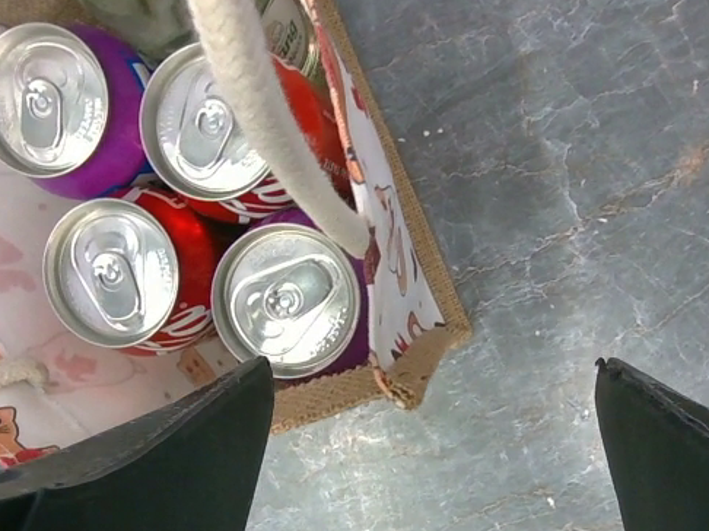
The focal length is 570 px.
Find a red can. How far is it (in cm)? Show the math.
Position in the image: (133, 258)
Edges: (46, 254), (210, 282)
Size in the image = √((210 − 46)² + (282 − 254)²) = 166 px
Real size ≈ 6.0 cm
Distance from the camera = focal length × real size / size in the image = 570 × 6.0 / 166 = 20.6 cm
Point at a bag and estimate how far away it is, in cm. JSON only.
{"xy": [97, 390], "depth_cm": 21.5}
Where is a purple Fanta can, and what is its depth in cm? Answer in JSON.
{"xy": [288, 292], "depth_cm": 19.7}
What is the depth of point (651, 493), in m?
0.109
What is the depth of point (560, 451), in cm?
30.4
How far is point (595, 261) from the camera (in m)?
0.294
